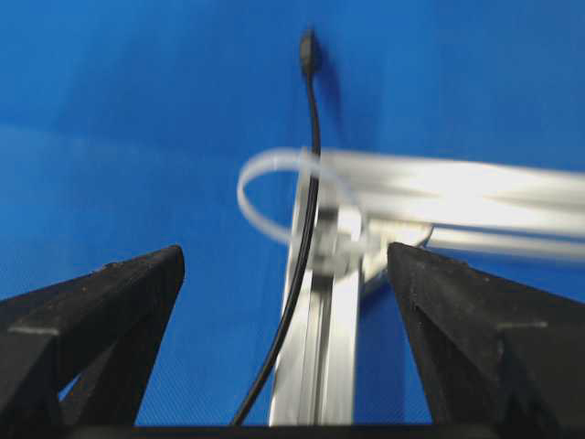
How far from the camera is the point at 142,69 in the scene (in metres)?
0.32

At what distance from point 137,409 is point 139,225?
0.15 m

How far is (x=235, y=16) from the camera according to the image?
34.4 centimetres

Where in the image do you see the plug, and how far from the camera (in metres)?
(310, 52), 0.308 metres

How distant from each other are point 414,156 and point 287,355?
13.0cm

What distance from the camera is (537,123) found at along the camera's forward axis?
0.30 m

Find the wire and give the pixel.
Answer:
(309, 210)

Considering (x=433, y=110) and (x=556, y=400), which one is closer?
(x=556, y=400)

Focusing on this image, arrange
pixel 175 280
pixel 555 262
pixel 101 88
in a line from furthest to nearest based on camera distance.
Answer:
pixel 101 88, pixel 555 262, pixel 175 280

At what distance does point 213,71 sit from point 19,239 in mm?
132

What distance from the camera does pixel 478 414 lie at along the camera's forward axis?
11.6cm

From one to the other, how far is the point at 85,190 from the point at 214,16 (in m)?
0.13

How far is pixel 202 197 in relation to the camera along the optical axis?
0.28m

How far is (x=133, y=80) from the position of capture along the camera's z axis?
317 mm

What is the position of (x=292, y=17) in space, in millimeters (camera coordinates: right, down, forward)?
(2, -121, 344)

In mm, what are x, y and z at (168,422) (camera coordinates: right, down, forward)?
(-46, 74, 227)

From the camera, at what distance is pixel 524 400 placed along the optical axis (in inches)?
3.40

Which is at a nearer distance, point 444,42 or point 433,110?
point 433,110

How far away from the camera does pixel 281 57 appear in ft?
1.07
